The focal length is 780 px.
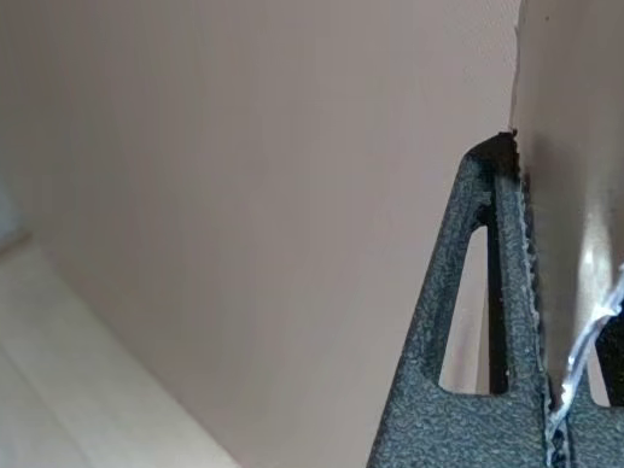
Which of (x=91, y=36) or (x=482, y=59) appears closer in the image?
(x=482, y=59)

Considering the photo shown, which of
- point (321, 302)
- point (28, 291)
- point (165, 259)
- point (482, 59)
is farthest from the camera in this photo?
point (28, 291)

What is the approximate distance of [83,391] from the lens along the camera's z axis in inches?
44.09

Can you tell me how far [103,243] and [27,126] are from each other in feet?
0.438

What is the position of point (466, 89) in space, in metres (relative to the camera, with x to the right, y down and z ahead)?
(0.045, -0.042, 0.220)

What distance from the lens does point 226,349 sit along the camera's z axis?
0.682 metres

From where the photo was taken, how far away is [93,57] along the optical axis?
1.594 ft

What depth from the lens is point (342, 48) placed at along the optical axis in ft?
0.855

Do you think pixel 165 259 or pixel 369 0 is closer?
pixel 369 0

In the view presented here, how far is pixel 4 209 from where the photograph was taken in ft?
4.309

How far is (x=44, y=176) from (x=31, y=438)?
40.7 cm

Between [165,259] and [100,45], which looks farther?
[165,259]

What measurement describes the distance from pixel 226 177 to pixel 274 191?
50 millimetres

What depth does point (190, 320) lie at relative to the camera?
0.726 metres

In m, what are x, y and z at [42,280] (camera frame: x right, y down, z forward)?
(-0.387, 0.067, 1.225)

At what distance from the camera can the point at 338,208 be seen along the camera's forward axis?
13.34 inches

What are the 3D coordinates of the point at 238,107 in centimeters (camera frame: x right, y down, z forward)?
(-3.2, -5.7, 36.0)

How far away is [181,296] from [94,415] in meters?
0.481

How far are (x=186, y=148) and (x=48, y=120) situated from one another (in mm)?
276

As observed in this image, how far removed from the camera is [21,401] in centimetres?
112.1

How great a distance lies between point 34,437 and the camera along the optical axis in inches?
42.92

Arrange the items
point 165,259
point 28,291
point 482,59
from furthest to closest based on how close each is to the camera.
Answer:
point 28,291, point 165,259, point 482,59

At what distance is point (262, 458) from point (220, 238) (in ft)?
1.422
